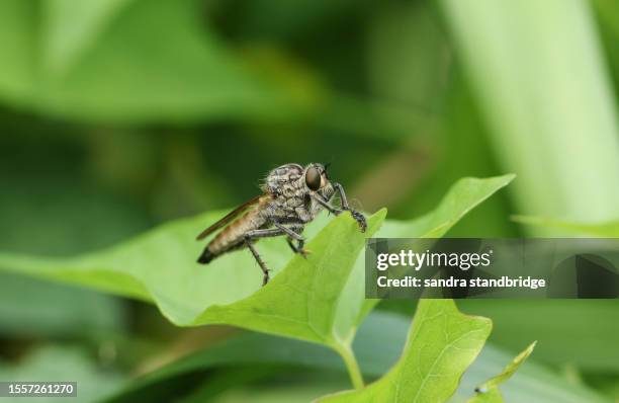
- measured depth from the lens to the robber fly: 12.7 cm
